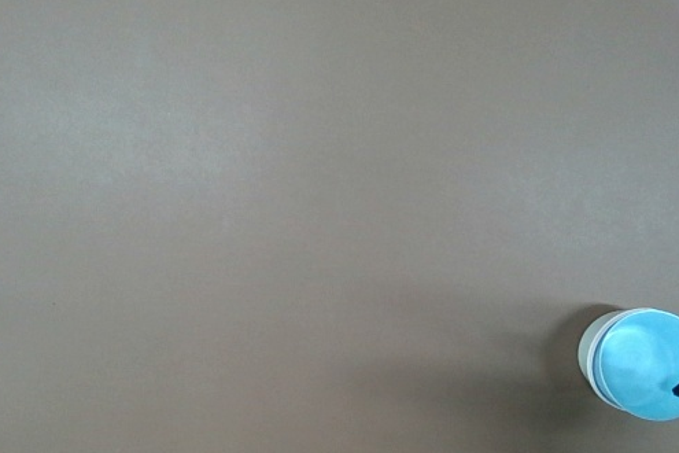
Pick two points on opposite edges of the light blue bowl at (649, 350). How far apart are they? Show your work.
True size ≈ 11.9 cm
Edges: (628, 412), (676, 316)
Apparent size = √((676 − 628)² + (412 − 316)²) = 107 px
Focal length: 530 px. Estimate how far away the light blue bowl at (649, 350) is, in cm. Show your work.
Distance = focal length × true size / apparent size = 530 × 11.9 / 107 = 58.9 cm
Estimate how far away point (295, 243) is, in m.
0.616
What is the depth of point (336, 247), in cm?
61.8
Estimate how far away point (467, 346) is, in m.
0.638
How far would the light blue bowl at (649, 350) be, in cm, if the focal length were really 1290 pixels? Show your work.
Distance = focal length × true size / apparent size = 1290 × 11.9 / 107 = 143.5 cm
